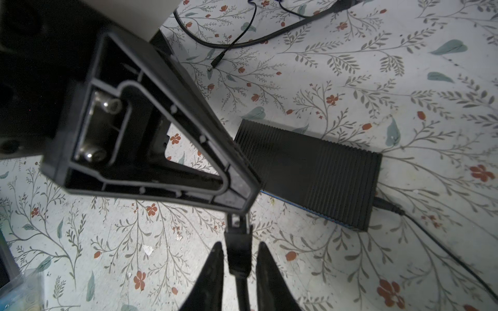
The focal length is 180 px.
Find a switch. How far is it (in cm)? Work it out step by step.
Pixel: (310, 172)
Opposite edges: (296, 205), (313, 137)
Apparent span = √((313 - 296)² + (205 - 137)²) = 70 px
True span ≈ 6.6 cm
Depth = focal length · true span / apparent span = 180 · 6.6 / 70 = 17.0 cm
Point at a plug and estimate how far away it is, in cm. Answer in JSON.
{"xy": [237, 233], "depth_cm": 8.1}
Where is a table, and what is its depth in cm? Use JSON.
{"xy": [403, 80], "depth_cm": 19.6}
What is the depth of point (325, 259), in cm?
16.3
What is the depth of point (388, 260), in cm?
15.0
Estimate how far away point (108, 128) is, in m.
0.07
